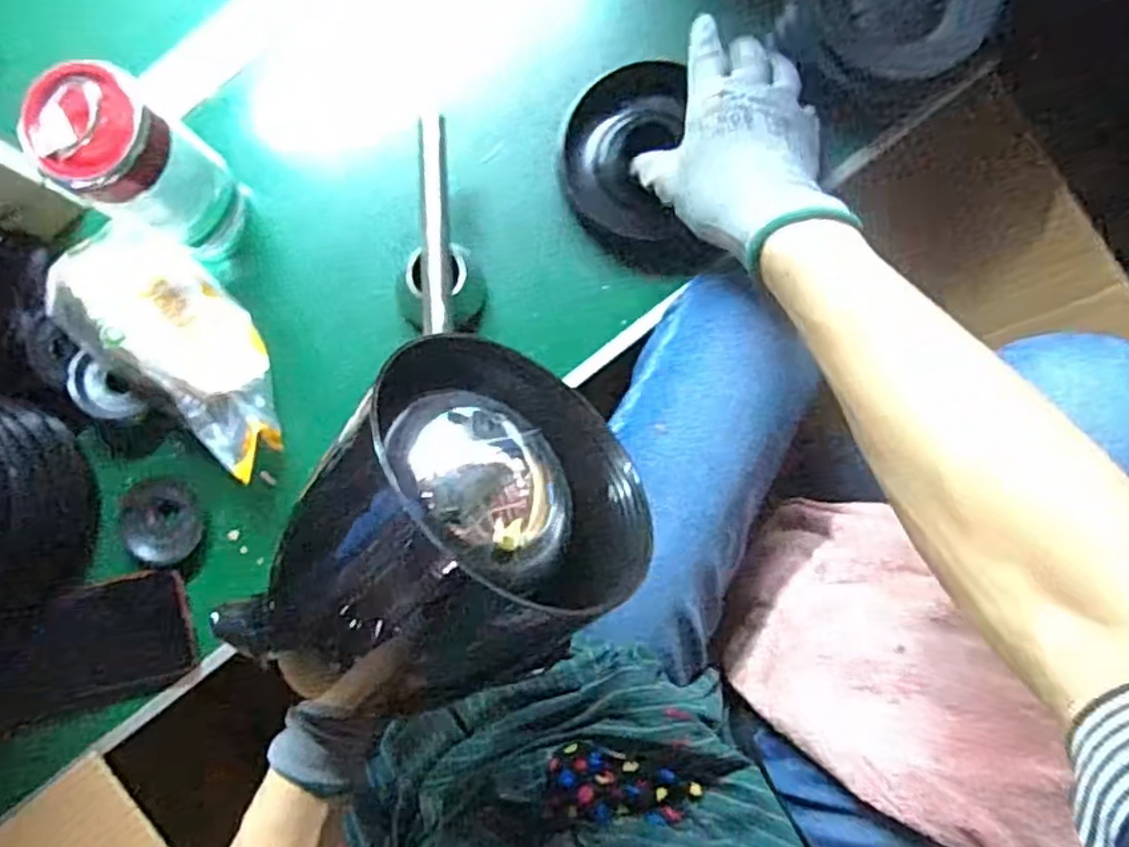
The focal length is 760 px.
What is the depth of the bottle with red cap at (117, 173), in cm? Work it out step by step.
Edge pixels: (26, 90), (246, 222)
True size ≈ 15.6 cm
Size in pixels = √((246 - 26)² + (222 - 90)²) = 257 px
Distance = focal length × true size / size in pixels = 760 × 15.6 / 257 = 46.1 cm
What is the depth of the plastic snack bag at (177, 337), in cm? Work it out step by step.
Edge pixels: (57, 258), (282, 447)
True size ≈ 20.0 cm
Size in pixels = √((282 - 57)² + (447 - 258)²) = 294 px
Distance = focal length × true size / size in pixels = 760 × 20.0 / 294 = 51.7 cm
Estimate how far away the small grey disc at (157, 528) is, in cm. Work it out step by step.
Edge pixels: (162, 477), (162, 568)
True size ≈ 6.4 cm
Size in pixels = 568 - 477 = 91 px
Distance = focal length × true size / size in pixels = 760 × 6.4 / 91 = 53.5 cm
